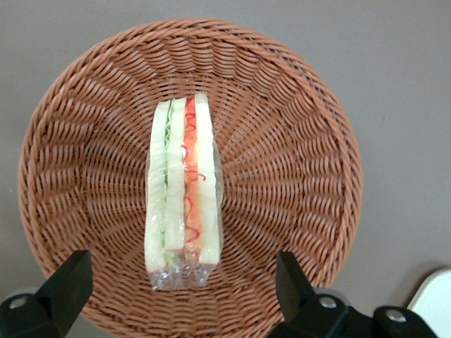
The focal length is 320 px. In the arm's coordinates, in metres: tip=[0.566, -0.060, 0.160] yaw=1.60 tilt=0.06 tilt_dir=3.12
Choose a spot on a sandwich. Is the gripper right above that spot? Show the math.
Sandwich: pixel (184, 192)
Spot straight below the gripper: (190, 231)
Error right in the picture ≈ -0.004 m
Error up in the picture ≈ 0.021 m
Picture right, in the arm's axes = (cos(yaw), sin(yaw)) = (cos(1.60), sin(1.60)) = (-0.029, 1.000)
Picture up, in the arm's axes = (-sin(yaw), cos(yaw)) = (-1.000, -0.029)
Move = error right × picture right + error up × picture up = -0.004 × (-0.029, 1.000) + 0.021 × (-1.000, -0.029) = (-0.021, -0.005) m
Goal = tip + move = (0.566, -0.060) + (-0.021, -0.005) = (0.545, -0.065) m
Distance to move = √((-0.021)² + (-0.005)²) = 0.022 m
Lined up (within 0.02 m)? 0.022 ≥ 0.02, so no
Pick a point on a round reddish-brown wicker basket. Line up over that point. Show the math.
Round reddish-brown wicker basket: pixel (289, 160)
Spot straight below the gripper: (190, 231)
Error right in the picture ≈ 0.090 m
Error up in the picture ≈ 0.032 m
Picture right, in the arm's axes = (cos(yaw), sin(yaw)) = (cos(1.60), sin(1.60)) = (-0.029, 1.000)
Picture up, in the arm's axes = (-sin(yaw), cos(yaw)) = (-1.000, -0.029)
Move = error right × picture right + error up × picture up = 0.090 × (-0.029, 1.000) + 0.032 × (-1.000, -0.029) = (-0.035, 0.089) m
Goal = tip + move = (0.566, -0.060) + (-0.035, 0.089) = (0.531, 0.029) m
Distance to move = √((-0.035)² + 0.089²) = 0.096 m
Lined up before the move (within 0.02 m)? 0.096 ≥ 0.02, so no
